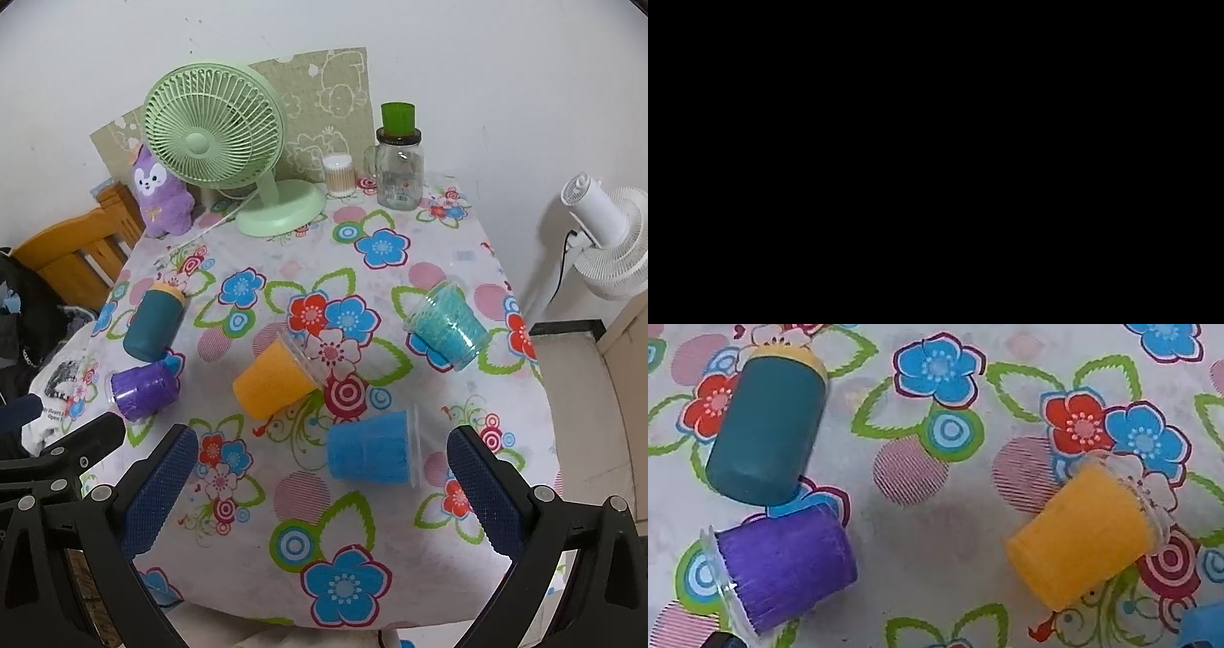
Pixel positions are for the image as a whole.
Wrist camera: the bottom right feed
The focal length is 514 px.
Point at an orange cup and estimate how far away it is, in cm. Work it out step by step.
Location: (1081, 548)
Opposite edges: (1024, 583), (1134, 493)
Apparent span = sqrt((1134 - 1024)**2 + (583 - 493)**2) = 142 px
True span ~ 8.2 cm
Distance = focal length * true span / apparent span = 514 * 8.2 / 142 = 29.7 cm
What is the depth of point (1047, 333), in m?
0.440
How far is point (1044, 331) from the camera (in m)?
0.442
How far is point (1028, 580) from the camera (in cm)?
29.8
